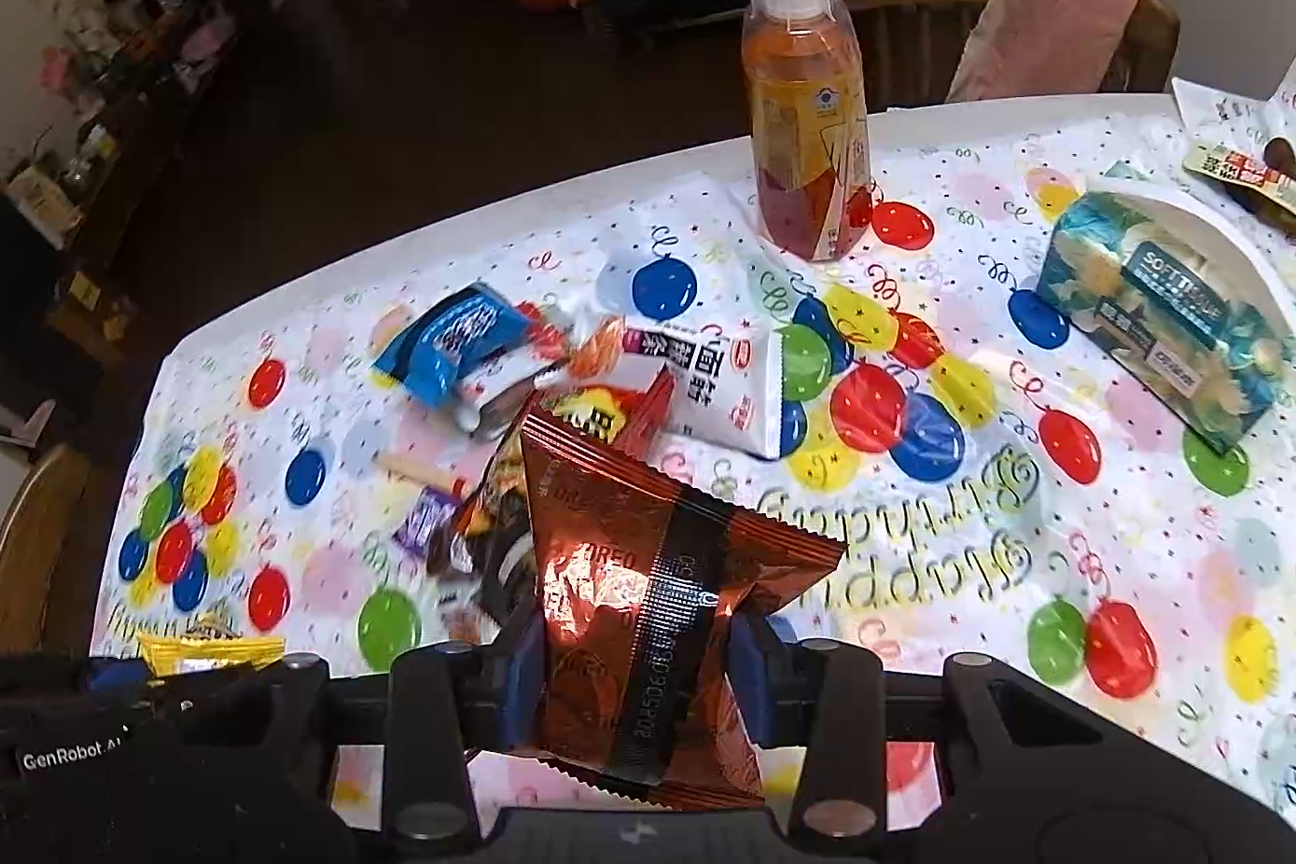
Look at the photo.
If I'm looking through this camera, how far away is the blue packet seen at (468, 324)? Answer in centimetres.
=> 38.4 cm.
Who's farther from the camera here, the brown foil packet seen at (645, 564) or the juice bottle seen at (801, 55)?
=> The juice bottle.
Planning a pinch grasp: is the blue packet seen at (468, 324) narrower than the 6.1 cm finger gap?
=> Yes.
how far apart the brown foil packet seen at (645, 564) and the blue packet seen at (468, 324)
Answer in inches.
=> 11.0 in.
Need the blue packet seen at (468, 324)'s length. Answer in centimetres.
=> 7.7 cm.
